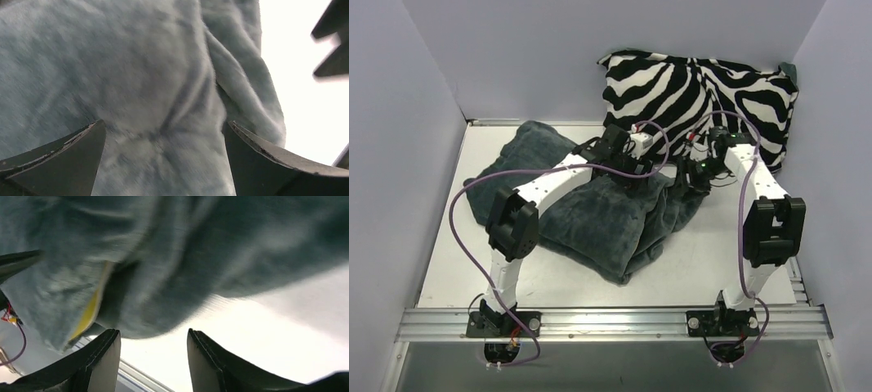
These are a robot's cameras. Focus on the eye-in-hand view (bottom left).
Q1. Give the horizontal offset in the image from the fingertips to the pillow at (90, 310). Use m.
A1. Left by 0.063 metres.

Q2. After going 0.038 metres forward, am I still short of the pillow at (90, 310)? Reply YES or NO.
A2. YES.

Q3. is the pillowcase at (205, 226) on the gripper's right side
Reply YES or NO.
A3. YES.

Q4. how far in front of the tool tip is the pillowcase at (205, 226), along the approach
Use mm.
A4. ~83 millimetres.

